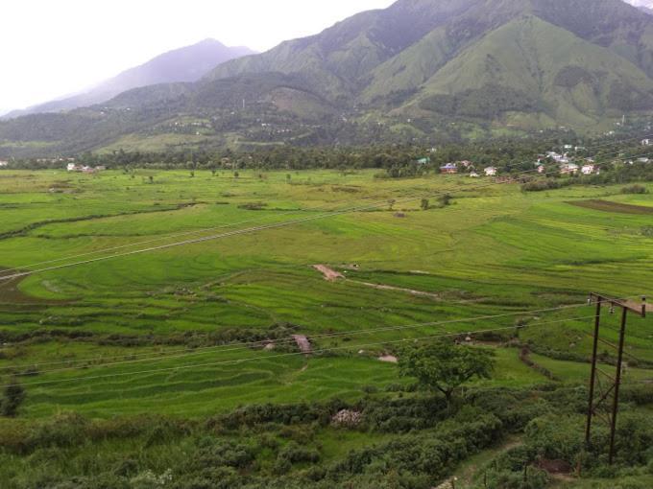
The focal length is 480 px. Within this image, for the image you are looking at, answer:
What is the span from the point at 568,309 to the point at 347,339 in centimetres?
2178

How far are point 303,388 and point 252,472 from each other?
998cm

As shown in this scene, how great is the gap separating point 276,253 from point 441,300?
28128 millimetres

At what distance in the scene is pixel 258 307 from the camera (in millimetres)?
49656

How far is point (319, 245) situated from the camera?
242ft

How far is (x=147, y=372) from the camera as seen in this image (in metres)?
38.0

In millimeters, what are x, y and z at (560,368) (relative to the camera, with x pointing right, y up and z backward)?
(17531, -9324, -36156)

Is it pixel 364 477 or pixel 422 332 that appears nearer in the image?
pixel 364 477

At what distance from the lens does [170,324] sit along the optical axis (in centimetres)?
4591

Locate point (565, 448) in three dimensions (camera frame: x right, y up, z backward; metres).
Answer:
(11.17, -9.55, -22.58)

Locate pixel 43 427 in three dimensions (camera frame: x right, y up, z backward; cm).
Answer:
(-1625, -1051, -2772)

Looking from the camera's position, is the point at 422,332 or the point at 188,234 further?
the point at 188,234

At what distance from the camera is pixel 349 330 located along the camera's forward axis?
44.4 metres

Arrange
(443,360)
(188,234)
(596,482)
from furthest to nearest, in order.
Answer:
(188,234) → (443,360) → (596,482)

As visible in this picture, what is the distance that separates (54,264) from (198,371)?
39180 millimetres

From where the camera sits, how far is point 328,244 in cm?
7494

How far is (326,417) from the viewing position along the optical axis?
1185 inches

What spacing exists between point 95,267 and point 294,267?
26174 millimetres

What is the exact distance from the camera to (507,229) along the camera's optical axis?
79.6 m

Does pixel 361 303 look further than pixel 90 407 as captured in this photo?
Yes

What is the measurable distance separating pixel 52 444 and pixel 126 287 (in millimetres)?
31378

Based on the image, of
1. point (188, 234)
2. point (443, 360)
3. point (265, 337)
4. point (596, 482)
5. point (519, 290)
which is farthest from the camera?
point (188, 234)

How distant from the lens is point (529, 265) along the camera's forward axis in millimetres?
60844
